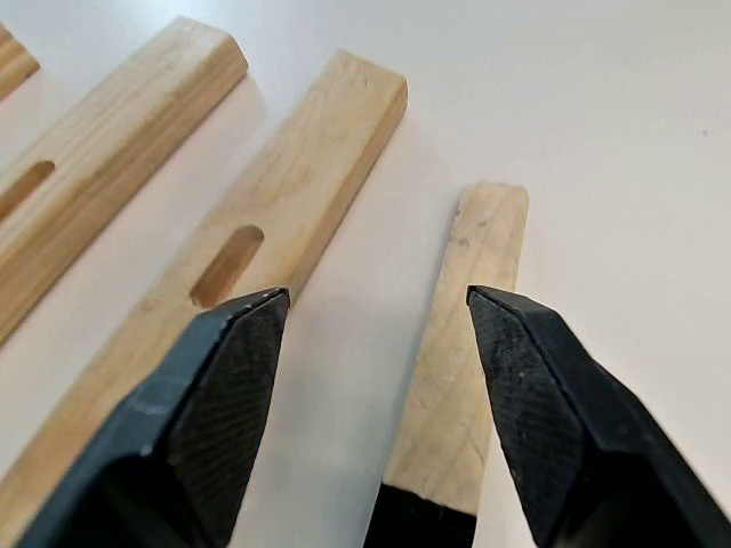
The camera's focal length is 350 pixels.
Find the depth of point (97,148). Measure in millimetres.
140

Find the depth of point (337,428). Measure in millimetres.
114

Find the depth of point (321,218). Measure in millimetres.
131

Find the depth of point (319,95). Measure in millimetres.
157

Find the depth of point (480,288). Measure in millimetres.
96

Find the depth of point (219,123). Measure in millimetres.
167

